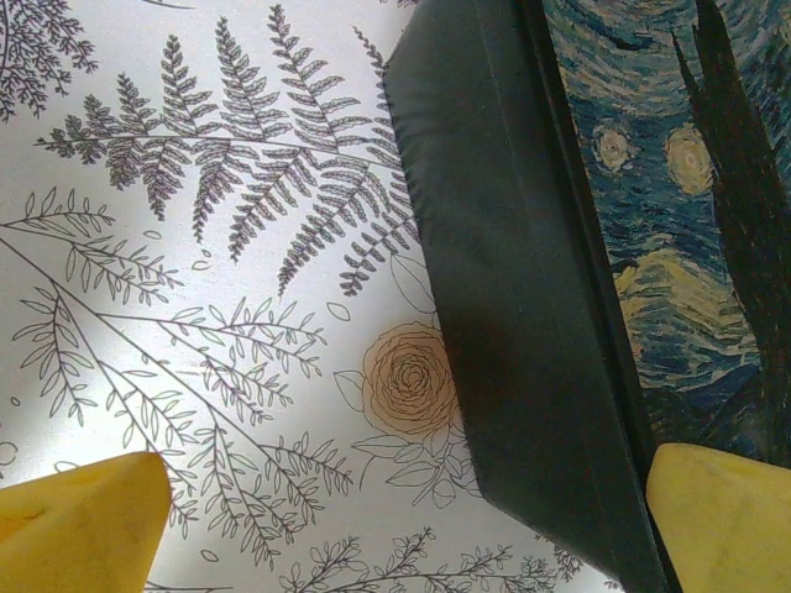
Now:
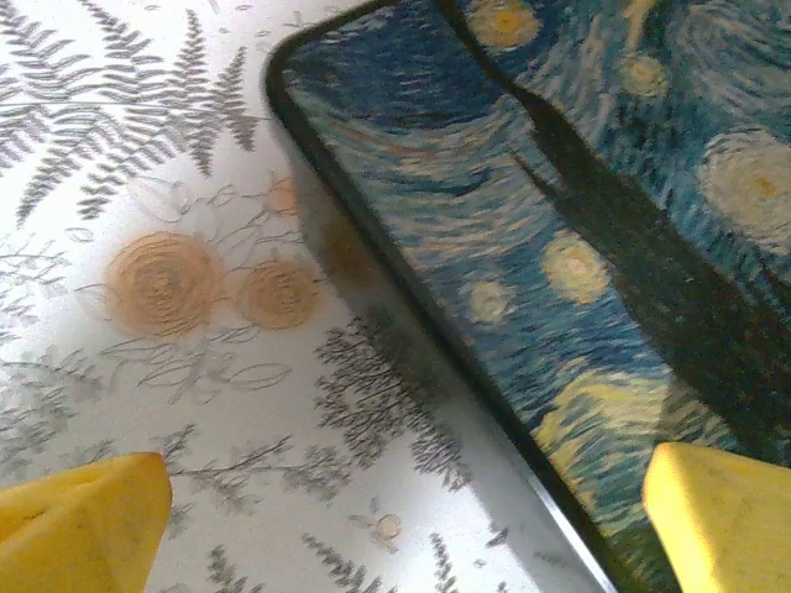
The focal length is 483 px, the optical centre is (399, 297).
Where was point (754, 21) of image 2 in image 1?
out of view
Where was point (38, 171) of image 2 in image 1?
[303, 229]
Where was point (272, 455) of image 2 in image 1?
[494, 563]
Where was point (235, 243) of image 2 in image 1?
hidden
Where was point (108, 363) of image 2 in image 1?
[358, 457]
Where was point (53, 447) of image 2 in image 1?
[303, 539]
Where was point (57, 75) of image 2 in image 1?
[327, 119]
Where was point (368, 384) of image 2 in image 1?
hidden
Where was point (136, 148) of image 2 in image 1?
[400, 223]
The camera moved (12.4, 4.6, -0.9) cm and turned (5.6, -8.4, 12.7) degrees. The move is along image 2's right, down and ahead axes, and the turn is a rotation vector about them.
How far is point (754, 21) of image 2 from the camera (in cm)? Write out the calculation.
In image 1: out of view, so can't triangulate
Depth by eye ≈ 12.5 cm
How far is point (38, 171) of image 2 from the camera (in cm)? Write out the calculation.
In image 1: (303, 229)
Lens distortion: small
With the camera's turn undone = (303, 229) rotated by (-5.6, 8.4, -12.7) degrees = (368, 292)
Parallax in x = 368 − 38 = 330 px
Pixels from centre = 368 − 399 = -31 px
Depth = (focal length × move right − pixels from centre × move ahead) / parallax = (483 × 12.4 − (-31) × (-0.9)) / 330 = (5989.2 − 27.9) / 330 = 5961.3 / 330 = 18.1 cm
